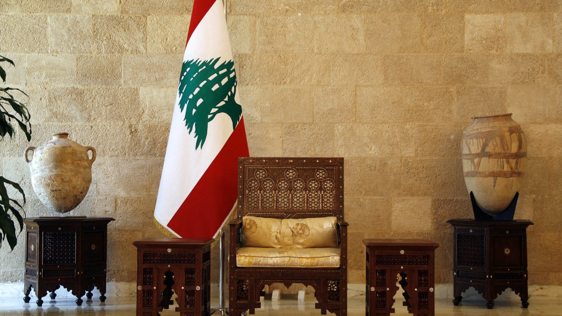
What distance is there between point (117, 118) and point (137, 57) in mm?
576

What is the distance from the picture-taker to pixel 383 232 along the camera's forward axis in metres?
4.53

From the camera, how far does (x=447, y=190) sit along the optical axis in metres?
4.53

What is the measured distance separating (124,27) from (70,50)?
54 cm

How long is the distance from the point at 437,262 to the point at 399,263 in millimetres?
1506

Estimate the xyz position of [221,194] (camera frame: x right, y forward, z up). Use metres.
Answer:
(-0.44, 3.83, -0.27)

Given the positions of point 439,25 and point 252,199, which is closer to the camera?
point 252,199

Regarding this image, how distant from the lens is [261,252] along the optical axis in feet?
10.9

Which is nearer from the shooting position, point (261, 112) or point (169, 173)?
point (169, 173)

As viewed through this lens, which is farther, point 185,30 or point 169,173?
point 185,30

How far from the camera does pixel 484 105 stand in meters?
4.52

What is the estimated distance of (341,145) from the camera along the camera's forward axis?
15.0 ft

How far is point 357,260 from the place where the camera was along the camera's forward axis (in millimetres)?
4523

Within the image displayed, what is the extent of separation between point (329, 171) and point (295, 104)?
101cm

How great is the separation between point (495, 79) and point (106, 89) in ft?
11.3

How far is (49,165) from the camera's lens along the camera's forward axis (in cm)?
406

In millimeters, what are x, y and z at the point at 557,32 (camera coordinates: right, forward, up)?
(2403, 4508, 1094)

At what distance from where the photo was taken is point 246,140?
4242mm

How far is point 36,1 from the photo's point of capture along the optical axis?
4.70 m

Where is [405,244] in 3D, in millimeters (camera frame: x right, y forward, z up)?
(753, 3139, -525)

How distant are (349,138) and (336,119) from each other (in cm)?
21
